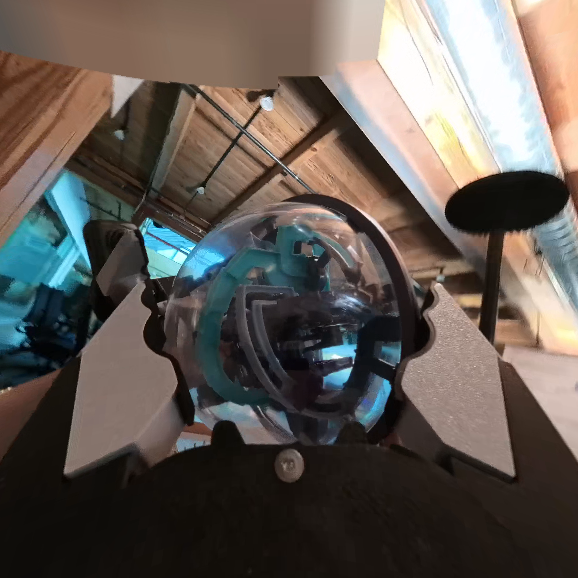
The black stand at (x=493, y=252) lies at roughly 40.2 inches from the camera.
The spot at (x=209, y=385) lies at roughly 4.5 inches from the camera.
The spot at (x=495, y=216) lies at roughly 43.4 inches from the camera.
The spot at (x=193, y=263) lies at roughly 5.3 inches from the camera.
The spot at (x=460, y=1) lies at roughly 43.6 inches from the camera.
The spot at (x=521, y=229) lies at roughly 44.3 inches from the camera.
